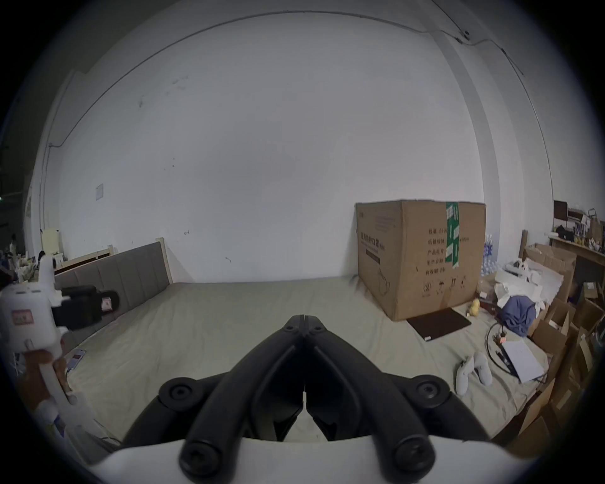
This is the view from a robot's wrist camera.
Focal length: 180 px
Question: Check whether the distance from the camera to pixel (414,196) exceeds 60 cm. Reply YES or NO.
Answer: YES

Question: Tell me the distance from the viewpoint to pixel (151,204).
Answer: I'd say 113.4 cm.

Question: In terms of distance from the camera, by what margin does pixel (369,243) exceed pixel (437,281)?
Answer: Pixel (369,243) sits 34.2 cm further back.

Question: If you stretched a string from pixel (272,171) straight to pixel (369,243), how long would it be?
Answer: The distance is about 76.4 cm.

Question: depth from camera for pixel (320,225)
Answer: 118.8 cm.

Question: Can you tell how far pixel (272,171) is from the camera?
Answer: Roughly 111.9 cm.

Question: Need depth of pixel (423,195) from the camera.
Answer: Somewhere near 114.6 cm.

